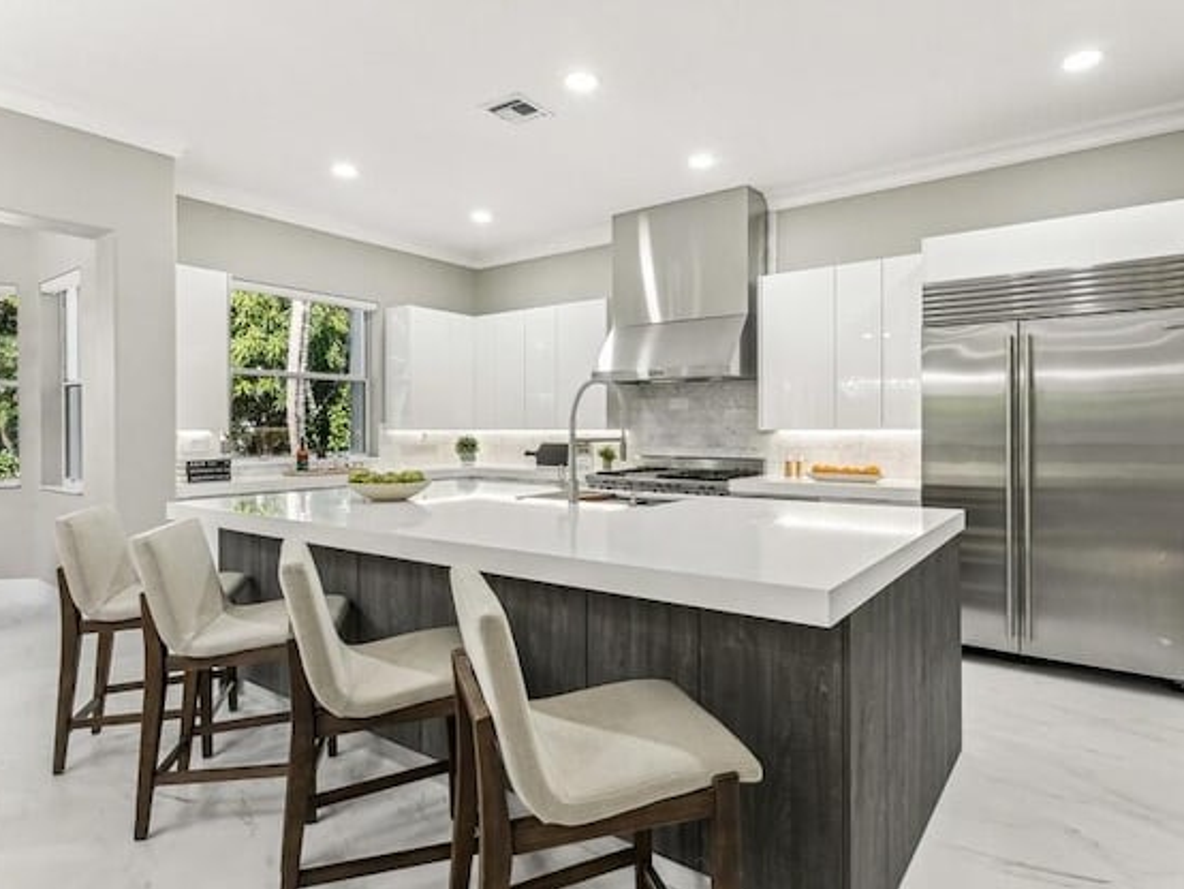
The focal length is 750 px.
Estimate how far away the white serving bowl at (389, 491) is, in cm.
294.7
